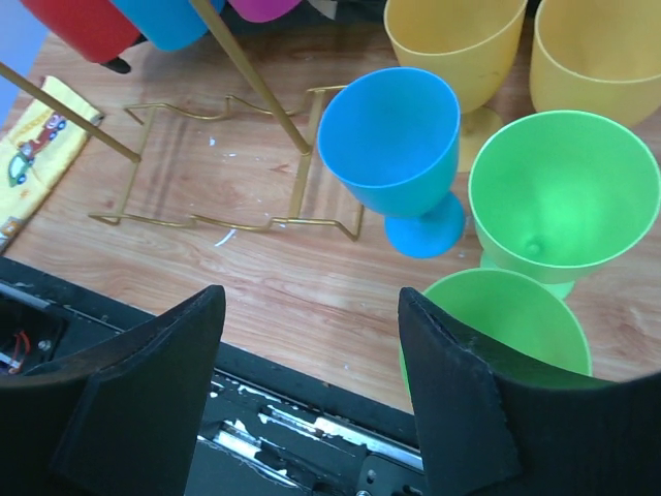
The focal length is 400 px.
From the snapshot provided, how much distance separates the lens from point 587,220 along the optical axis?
0.820 ft

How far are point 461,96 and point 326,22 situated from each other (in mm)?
280

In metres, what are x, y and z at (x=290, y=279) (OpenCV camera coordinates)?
(-0.038, 0.035, 0.418)

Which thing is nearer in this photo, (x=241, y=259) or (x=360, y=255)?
(x=360, y=255)

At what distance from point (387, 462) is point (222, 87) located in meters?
0.482

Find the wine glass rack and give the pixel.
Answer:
(250, 74)

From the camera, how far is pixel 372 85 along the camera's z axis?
0.843 feet

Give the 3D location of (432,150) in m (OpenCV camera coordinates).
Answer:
(0.076, -0.069, 0.292)

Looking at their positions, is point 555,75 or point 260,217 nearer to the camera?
point 555,75

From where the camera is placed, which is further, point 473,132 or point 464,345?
point 473,132

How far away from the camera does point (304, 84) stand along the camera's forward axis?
487 millimetres

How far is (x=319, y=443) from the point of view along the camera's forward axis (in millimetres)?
361

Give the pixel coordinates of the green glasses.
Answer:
(562,190)

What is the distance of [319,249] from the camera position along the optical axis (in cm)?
41.6

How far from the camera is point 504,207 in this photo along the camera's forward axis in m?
0.271

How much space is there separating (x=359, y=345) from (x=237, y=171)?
0.839 ft

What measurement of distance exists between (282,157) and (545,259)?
0.298 m

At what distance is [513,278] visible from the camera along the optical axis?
191mm

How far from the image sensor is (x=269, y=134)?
1.586 feet
